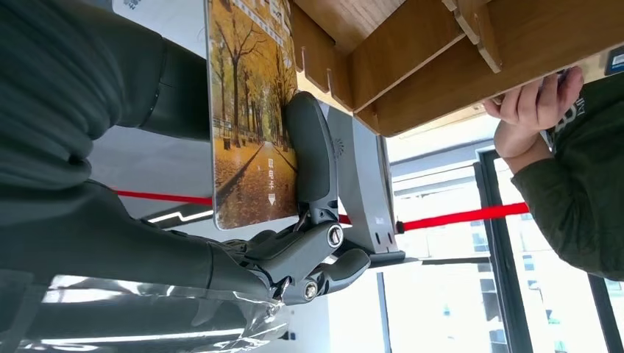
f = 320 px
how far away is point (x=328, y=17) from the camera in this shot
Answer in cm. Just the number.
23.1
How long would a straight line from point (x=328, y=17) to point (x=363, y=111) be? Answer in cm. Just the number.
7.7
Give me the range from the camera to point (x=480, y=84). Answer in cm. Just the number.
21.5
Give the range difference of point (x=518, y=208) relative to point (x=385, y=65). Answer in cm. Just the number.
108.8
Work out how far point (x=346, y=23) is from point (x=480, y=84). Answer in cm. Just the number.
10.6
Is point (x=363, y=111) further back in the scene than point (x=522, y=73)? Write 1 for yes and 0 for no.
1
How far is point (x=385, y=65) to point (x=522, y=73)? Answer in cm. Just the number.
8.7
